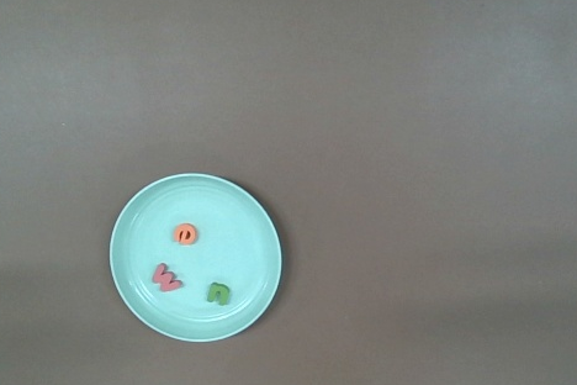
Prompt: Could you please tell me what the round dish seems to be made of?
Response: It seems to be made of smooth plastic.

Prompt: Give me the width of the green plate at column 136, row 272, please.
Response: 19.9 centimeters.

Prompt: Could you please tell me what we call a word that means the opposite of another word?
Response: An antonym

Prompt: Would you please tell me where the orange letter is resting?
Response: The orange letter is resting on the plate.

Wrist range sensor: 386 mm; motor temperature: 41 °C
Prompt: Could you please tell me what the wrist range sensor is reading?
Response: The wrist range sensor is reading 386 mm.

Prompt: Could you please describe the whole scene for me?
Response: A pale turquoise plate sits on a plain brownish-grey surface. Three small toy letters, one orange, one pink and one green, are lying on it. The rest of the surface looks empty.

